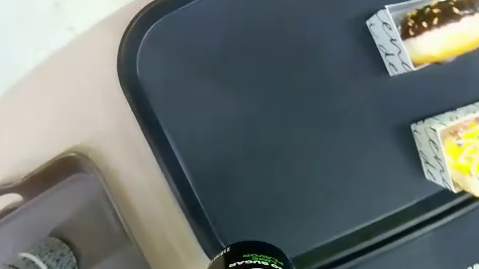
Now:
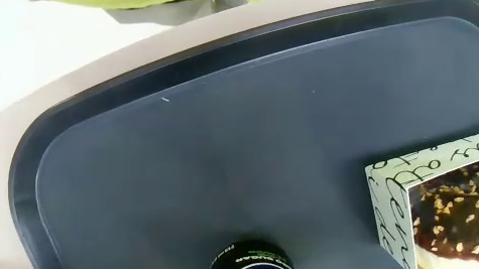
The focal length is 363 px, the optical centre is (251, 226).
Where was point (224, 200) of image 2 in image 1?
[275, 51]
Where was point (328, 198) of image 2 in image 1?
[346, 44]
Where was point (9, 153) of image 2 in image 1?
[113, 44]
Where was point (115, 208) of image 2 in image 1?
[197, 66]
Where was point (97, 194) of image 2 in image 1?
[184, 59]
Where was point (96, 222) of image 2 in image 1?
[183, 78]
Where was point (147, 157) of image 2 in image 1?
[219, 29]
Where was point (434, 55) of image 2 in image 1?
out of view
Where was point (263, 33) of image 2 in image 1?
out of view
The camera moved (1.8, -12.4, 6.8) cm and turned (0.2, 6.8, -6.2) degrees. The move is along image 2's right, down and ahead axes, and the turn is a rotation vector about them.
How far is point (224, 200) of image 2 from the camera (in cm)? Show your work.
In image 1: (275, 51)
Lens distortion: too large to triangulate
Estimated depth ~ 20.2 cm
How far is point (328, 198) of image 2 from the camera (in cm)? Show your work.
In image 1: (346, 44)
Lens distortion: too large to triangulate
Estimated depth ~ 20.5 cm
